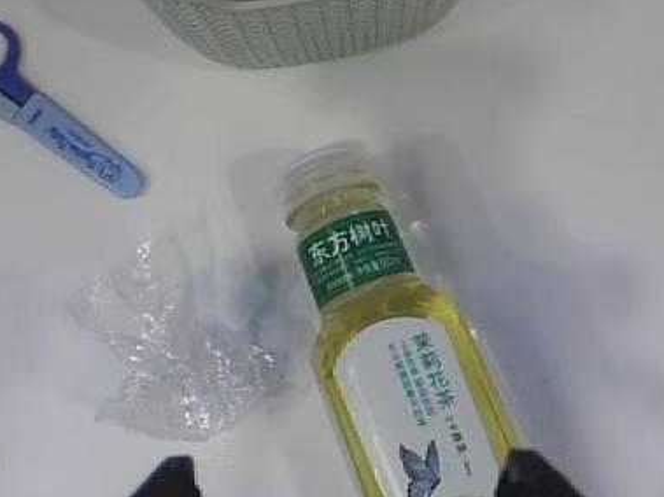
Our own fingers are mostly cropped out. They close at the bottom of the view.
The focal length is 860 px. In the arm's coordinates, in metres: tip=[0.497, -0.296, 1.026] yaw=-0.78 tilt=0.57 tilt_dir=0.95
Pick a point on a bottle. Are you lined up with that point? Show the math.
Bottle: pixel (400, 436)
Spot straight below the gripper: (384, 442)
Gap right in the picture ≈ 0.005 m
Gap up in the picture ≈ 0.002 m
Picture right, in the arm's axes = (cos(yaw), sin(yaw)) = (cos(-0.78), sin(-0.78)) = (0.711, -0.703)
Picture up, in the arm's axes = (-sin(yaw), cos(yaw)) = (0.703, 0.711)
Move = gap right × picture right + gap up × picture up = 0.005 × (0.711, -0.703) + 0.002 × (0.703, 0.711) = (0.005, -0.002) m
Goal = tip + move = (0.497, -0.296) + (0.005, -0.002) = (0.502, -0.298) m
Length of the move = √(0.005² + (-0.002)²) = 0.005 m
Lined up (within 0.02 m)? 0.005 < 0.02, so yes
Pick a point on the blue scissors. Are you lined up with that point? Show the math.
Blue scissors: pixel (34, 107)
Spot straight below the gripper: (384, 442)
Gap right in the picture ≈ -0.161 m
Gap up in the picture ≈ 0.151 m
Picture right, in the arm's axes = (cos(yaw), sin(yaw)) = (cos(-0.78), sin(-0.78)) = (0.711, -0.703)
Picture up, in the arm's axes = (-sin(yaw), cos(yaw)) = (0.703, 0.711)
Move = gap right × picture right + gap up × picture up = -0.161 × (0.711, -0.703) + 0.151 × (0.703, 0.711) = (-0.008, 0.221) m
Goal = tip + move = (0.497, -0.296) + (-0.008, 0.221) = (0.489, -0.075) m
Length of the move = √((-0.008)² + 0.221²) = 0.221 m
Lined up (within 0.02 m)? 0.221 ≥ 0.02, so no
